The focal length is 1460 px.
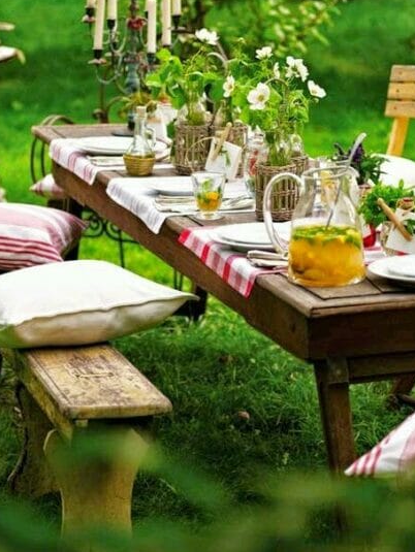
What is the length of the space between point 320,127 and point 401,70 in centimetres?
407

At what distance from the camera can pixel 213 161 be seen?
3.67 meters

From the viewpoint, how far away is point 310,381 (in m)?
4.43

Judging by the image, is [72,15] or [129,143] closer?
[129,143]

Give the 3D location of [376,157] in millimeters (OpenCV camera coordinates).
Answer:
(377, -265, 3249)

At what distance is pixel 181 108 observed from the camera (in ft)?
12.4

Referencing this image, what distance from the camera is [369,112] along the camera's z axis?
9.10m

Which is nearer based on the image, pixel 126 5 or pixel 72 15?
pixel 126 5

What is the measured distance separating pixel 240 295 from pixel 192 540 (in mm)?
2332

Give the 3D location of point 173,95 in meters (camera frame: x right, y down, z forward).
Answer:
(-0.09, -0.47, 3.76)

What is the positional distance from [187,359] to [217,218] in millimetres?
1457

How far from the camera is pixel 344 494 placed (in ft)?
2.17

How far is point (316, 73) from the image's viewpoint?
10498 millimetres

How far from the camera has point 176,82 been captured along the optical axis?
3754 mm

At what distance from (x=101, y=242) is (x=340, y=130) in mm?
2773

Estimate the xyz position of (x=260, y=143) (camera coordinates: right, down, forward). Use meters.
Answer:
(0.12, -0.30, 3.35)

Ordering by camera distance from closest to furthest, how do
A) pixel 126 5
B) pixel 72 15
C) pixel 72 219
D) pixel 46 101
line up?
pixel 72 219 < pixel 126 5 < pixel 46 101 < pixel 72 15

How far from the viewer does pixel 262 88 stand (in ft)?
10.7

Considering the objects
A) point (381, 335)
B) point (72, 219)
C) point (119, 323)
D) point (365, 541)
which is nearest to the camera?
point (365, 541)

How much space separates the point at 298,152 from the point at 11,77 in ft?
24.6

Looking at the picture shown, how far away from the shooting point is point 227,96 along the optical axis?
11.6 feet

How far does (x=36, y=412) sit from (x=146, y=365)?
1.40 metres

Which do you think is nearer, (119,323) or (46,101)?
(119,323)
